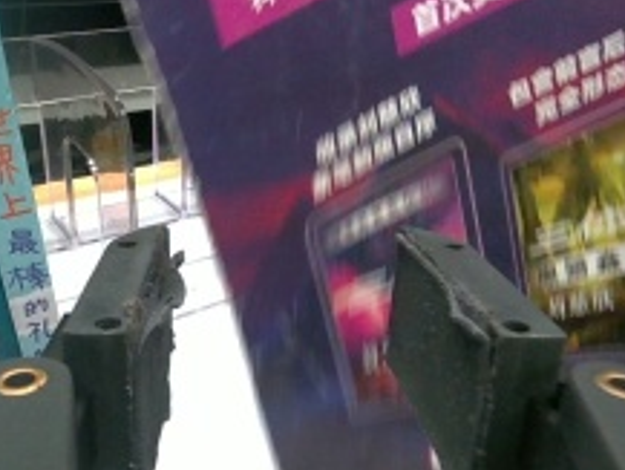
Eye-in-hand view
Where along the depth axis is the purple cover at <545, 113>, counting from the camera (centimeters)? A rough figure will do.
About 18 cm from the camera.

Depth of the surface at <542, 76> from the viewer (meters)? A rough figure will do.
Somewhere near 0.18 m.

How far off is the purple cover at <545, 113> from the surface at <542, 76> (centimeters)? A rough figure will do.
roughly 1 cm

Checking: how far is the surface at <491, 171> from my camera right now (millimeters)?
179 mm from the camera.

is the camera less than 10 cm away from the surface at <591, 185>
No.

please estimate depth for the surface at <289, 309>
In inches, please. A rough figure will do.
About 8 in.

